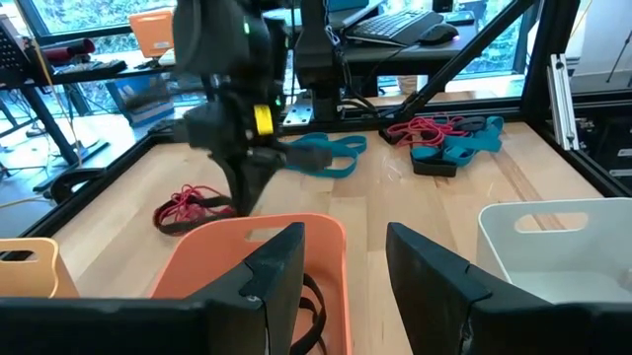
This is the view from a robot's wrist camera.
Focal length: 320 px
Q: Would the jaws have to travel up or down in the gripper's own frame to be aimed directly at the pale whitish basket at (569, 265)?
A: Down
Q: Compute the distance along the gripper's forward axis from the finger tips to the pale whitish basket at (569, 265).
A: About 14.9 cm
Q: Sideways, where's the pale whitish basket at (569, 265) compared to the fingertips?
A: 21.7 cm right
